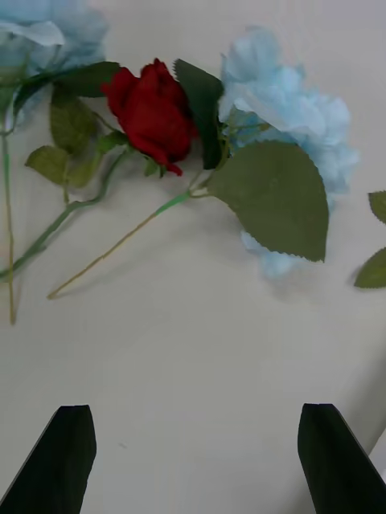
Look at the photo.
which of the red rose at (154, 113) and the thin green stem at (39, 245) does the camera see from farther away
thin green stem

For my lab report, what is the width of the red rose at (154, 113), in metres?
0.052

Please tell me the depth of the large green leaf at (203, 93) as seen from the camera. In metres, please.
0.232

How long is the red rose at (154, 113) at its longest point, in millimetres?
80

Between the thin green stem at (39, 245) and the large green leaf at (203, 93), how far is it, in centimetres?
20.3

